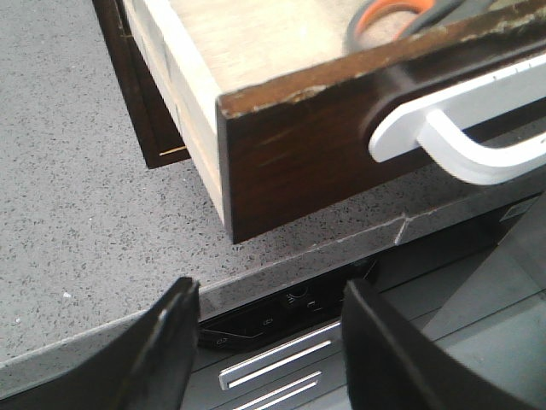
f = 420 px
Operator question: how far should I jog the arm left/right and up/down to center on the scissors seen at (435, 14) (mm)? right by 93 mm, up by 79 mm
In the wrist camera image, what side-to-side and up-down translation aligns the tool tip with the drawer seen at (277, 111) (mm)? right by 2 mm, up by 49 mm
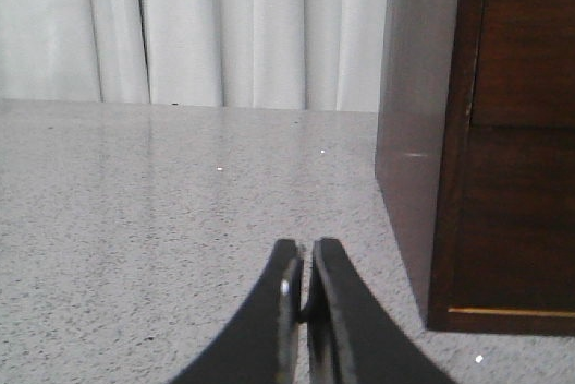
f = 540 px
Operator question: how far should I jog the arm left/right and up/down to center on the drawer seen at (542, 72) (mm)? right by 116 mm, up by 4 mm
